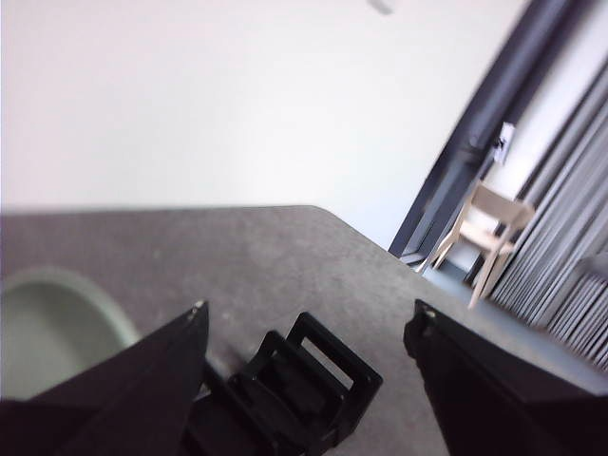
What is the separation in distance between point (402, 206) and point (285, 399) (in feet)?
3.849

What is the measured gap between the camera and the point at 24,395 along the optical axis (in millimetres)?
255

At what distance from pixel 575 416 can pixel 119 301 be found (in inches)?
20.73

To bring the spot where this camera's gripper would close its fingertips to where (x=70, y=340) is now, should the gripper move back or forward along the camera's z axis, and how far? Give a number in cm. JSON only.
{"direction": "forward", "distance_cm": 10.8}

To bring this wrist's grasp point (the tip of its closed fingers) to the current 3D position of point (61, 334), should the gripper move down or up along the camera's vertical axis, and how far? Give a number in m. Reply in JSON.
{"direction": "down", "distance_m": 0.033}

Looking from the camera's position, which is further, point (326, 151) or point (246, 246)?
point (326, 151)

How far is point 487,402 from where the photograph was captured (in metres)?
0.088

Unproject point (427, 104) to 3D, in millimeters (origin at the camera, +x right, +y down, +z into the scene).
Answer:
(331, -354, 1228)

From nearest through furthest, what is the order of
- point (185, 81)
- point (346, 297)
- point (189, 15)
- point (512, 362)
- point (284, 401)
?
point (512, 362)
point (284, 401)
point (189, 15)
point (185, 81)
point (346, 297)

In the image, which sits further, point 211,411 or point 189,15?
point 189,15

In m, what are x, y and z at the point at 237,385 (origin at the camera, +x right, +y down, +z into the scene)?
(-0.076, 0.162, 0.447)

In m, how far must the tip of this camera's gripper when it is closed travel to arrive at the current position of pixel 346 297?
0.620

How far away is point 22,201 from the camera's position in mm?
590

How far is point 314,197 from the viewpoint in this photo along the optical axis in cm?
108.5

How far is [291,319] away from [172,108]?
1.219 feet

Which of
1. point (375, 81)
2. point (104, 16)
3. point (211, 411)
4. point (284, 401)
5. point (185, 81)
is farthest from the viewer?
point (375, 81)

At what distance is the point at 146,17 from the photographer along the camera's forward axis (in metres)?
0.574

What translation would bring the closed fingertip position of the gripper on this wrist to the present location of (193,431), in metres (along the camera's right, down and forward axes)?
(-0.095, 0.138, 0.218)

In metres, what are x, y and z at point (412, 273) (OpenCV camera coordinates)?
(0.227, 0.100, 0.967)

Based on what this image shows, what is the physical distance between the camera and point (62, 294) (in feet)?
0.752

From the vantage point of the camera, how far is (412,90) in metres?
1.128

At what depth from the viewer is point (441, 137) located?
1.431m

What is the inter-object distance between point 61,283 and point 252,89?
603mm

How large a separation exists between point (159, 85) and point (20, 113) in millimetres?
184

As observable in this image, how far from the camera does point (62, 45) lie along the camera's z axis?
1.715 ft

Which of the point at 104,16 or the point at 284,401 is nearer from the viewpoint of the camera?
the point at 284,401

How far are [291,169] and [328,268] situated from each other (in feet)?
0.866
